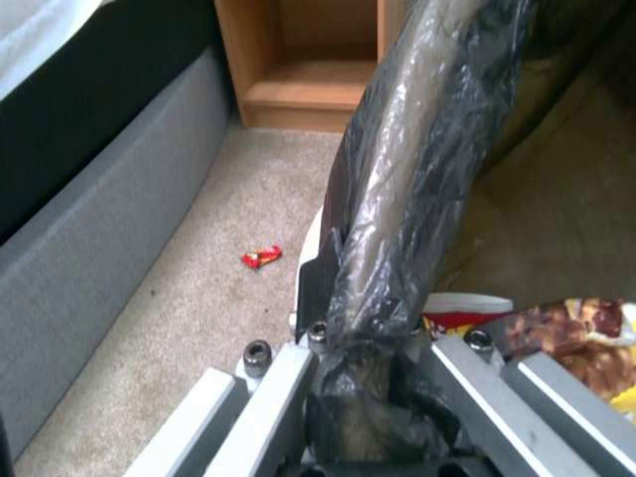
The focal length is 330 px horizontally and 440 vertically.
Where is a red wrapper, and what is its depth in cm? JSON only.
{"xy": [262, 256], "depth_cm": 68.0}
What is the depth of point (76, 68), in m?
0.504
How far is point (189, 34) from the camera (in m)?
0.742
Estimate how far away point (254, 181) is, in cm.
83.9
